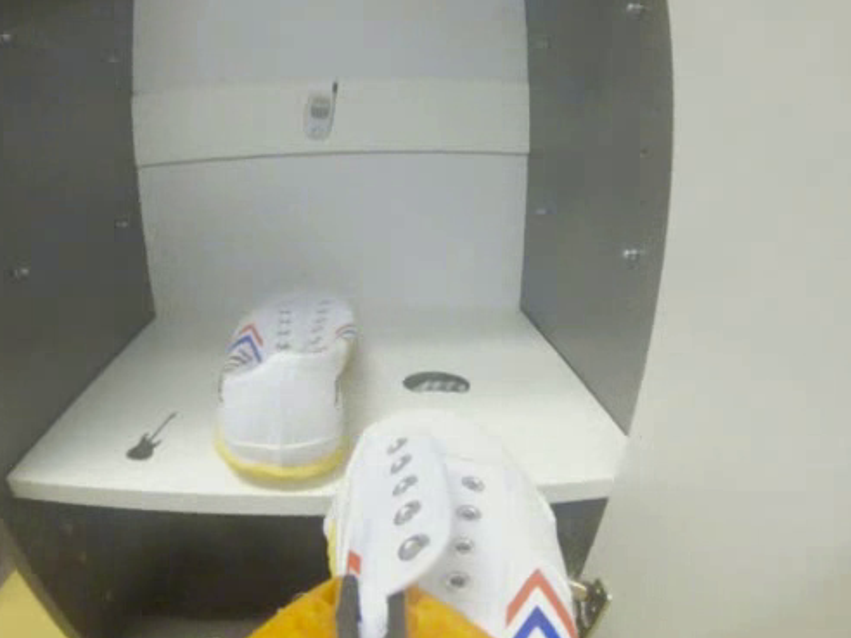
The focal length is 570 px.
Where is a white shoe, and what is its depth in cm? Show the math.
Position in the image: (282, 414)
Edge pixels: (222, 379), (339, 391)
Size in the image = sqrt((339 - 222)**2 + (391 - 379)**2) = 118 px
Physical size ~ 5.3 cm
Distance from the camera = focal length * physical size / size in the image = 570 * 5.3 / 118 = 25.6 cm
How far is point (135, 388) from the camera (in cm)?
36.3
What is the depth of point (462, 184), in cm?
46.0
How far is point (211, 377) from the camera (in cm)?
38.0
